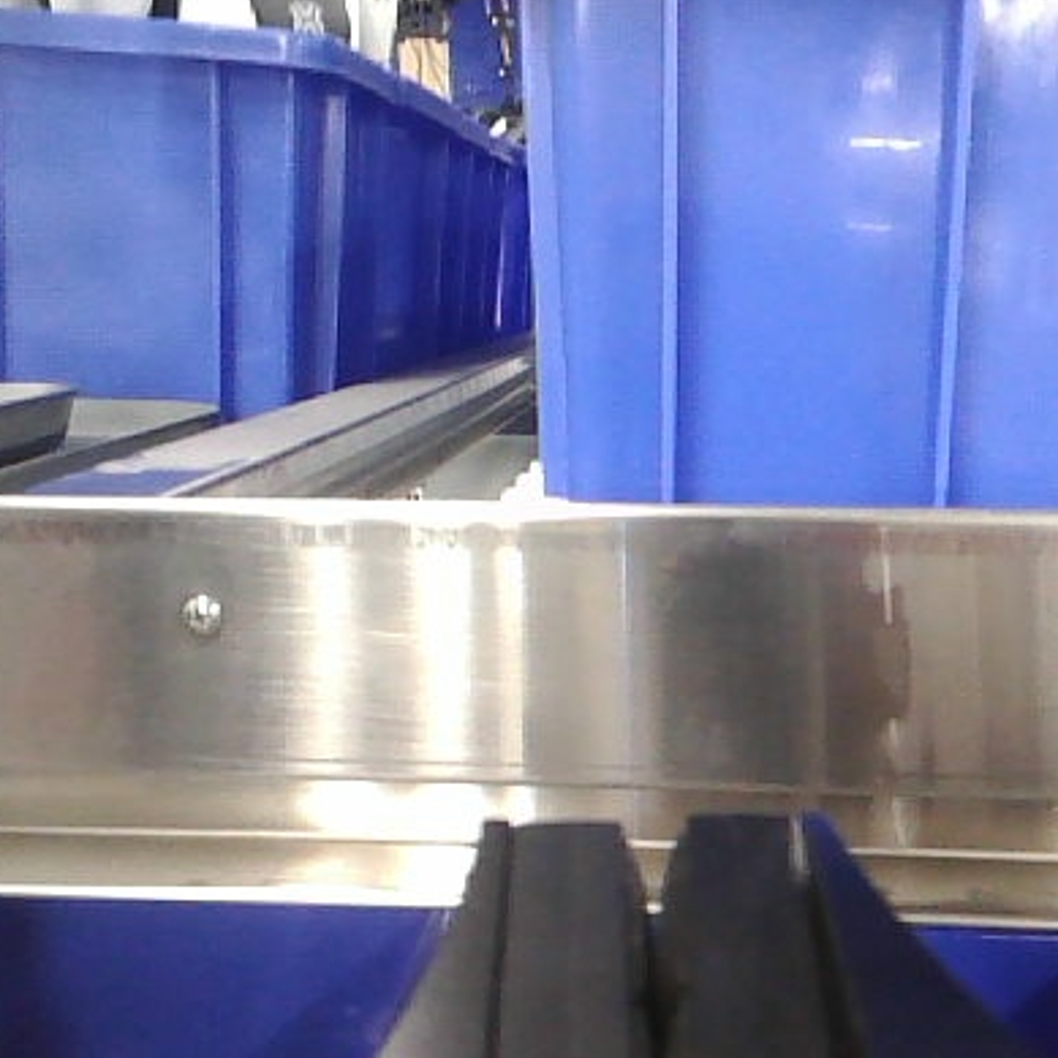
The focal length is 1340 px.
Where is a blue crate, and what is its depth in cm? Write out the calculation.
Position in the image: (123, 208)
Opposite edges: (126, 396), (153, 22)
Apparent size = √((153 − 126)² + (396 − 22)²) = 375 px
True size ≈ 14.9 cm
Depth = focal length × true size / apparent size = 1340 × 14.9 / 375 = 53.2 cm
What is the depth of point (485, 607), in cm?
31.2
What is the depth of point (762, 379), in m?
0.319
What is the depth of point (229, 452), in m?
0.381
